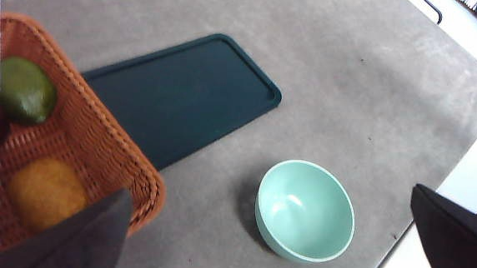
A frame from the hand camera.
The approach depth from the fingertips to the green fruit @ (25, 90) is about 26cm.
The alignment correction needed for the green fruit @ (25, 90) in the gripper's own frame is 25cm left and 5cm down.
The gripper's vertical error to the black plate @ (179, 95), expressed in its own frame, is 10cm down.
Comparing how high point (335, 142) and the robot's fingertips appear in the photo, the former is higher.
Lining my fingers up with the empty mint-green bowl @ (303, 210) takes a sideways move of 4cm right.
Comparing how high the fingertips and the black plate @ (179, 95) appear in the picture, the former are lower.
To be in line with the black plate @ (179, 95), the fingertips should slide 13cm left.
